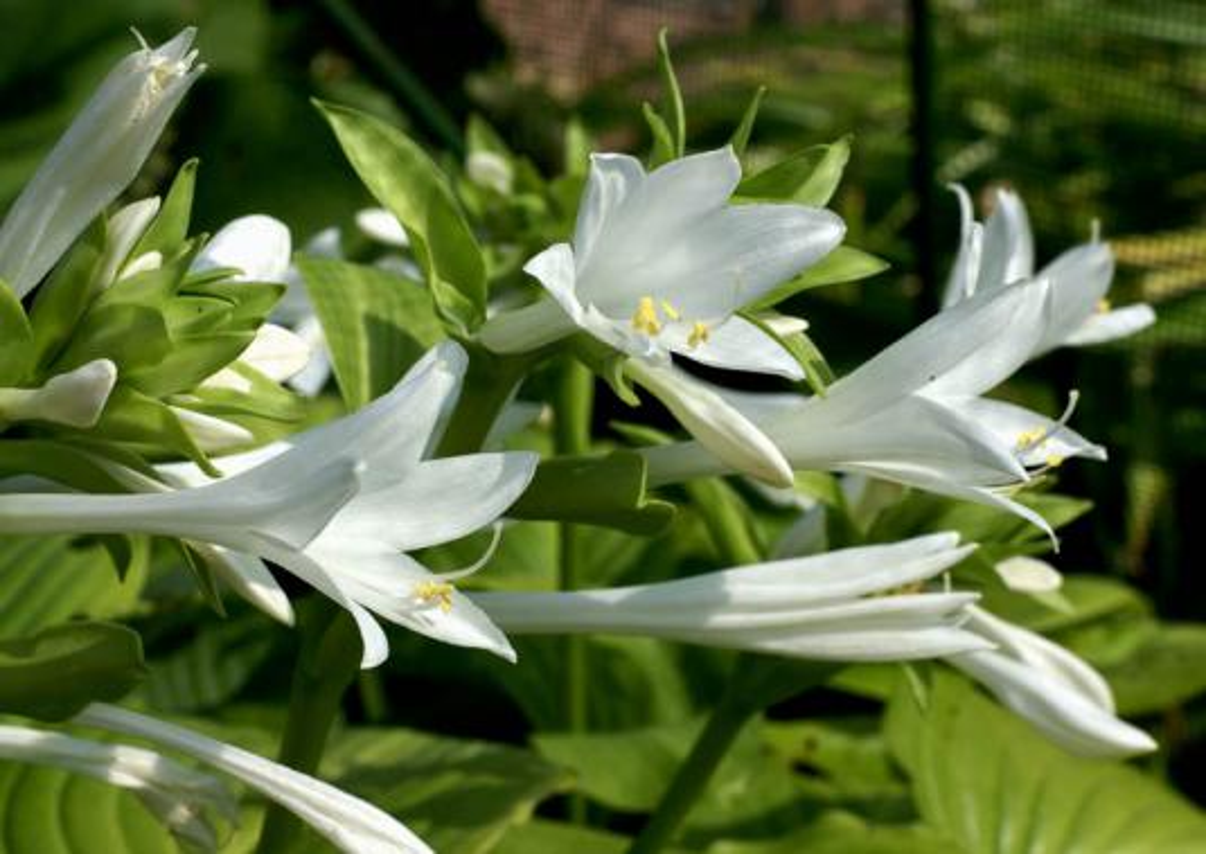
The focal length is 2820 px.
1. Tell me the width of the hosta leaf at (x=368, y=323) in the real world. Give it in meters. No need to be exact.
0.03
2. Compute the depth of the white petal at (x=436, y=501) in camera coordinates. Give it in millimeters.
499
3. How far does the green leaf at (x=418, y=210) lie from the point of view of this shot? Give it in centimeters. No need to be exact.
55
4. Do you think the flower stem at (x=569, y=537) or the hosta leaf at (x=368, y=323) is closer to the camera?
hosta leaf
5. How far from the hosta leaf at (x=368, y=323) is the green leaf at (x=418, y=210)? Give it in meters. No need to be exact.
0.04
